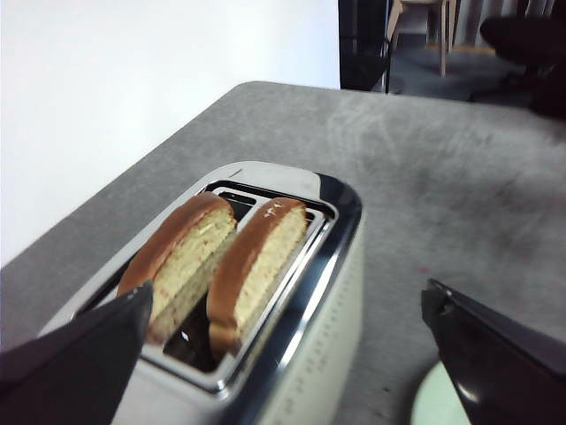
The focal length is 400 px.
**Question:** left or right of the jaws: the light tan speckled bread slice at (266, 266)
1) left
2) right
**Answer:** 1

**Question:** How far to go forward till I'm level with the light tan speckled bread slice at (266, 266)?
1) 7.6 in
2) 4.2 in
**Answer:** 2

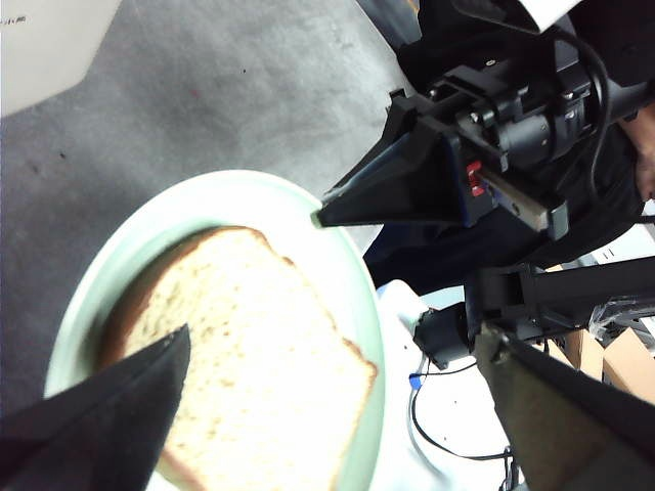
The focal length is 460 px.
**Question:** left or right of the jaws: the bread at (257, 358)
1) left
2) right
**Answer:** 1

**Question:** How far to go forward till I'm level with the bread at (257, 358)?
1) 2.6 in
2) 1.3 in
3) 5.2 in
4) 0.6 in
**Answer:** 1

